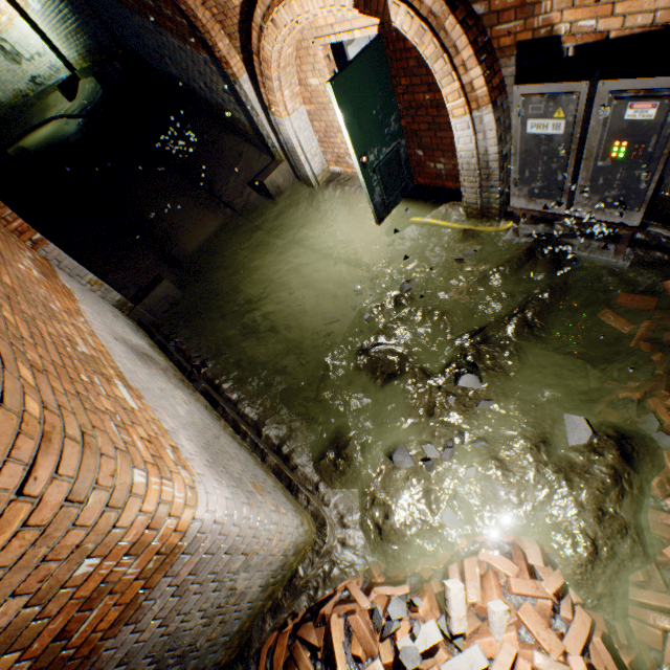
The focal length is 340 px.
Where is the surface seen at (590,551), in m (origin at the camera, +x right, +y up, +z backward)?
(1.91, -1.61, -2.49)

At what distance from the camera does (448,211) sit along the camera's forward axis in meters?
5.06

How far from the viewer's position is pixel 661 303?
3439mm

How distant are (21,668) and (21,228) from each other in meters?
5.35

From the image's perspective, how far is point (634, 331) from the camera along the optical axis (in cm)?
348

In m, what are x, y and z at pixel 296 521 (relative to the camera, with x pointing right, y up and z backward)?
(-0.32, -1.56, -2.80)

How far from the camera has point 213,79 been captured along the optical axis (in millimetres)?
6738

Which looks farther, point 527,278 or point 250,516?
point 527,278

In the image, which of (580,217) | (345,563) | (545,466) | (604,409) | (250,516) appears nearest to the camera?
(250,516)

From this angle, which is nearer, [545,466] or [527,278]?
[545,466]

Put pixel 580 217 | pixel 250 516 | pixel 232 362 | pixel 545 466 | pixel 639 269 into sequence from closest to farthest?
1. pixel 250 516
2. pixel 545 466
3. pixel 639 269
4. pixel 580 217
5. pixel 232 362

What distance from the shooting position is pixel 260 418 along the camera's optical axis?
171 inches

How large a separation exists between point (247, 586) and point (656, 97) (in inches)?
183

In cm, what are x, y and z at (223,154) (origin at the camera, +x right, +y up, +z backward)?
(-260, 422, -782)

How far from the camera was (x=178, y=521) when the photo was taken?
67.1 inches

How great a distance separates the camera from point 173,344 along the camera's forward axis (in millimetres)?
5680

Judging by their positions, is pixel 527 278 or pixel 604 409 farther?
pixel 527 278

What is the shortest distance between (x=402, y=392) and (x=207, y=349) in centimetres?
344

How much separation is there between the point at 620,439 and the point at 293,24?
581 cm

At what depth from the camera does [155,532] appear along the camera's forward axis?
1.60m

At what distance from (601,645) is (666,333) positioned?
2.79 m

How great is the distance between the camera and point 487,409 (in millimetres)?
3381

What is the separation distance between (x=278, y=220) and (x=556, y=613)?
23.7ft
